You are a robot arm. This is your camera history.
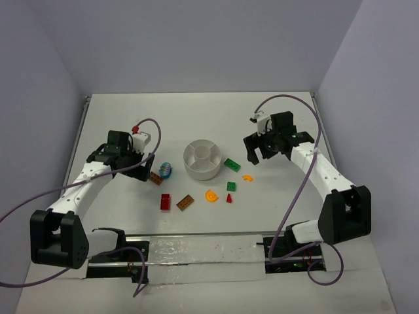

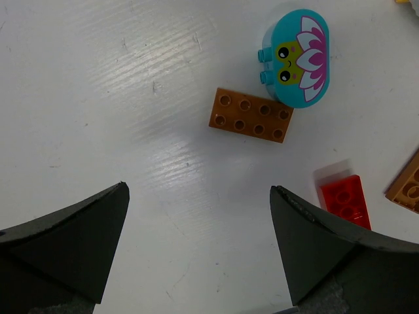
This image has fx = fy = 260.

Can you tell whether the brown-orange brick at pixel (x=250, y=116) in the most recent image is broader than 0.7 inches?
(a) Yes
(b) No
a
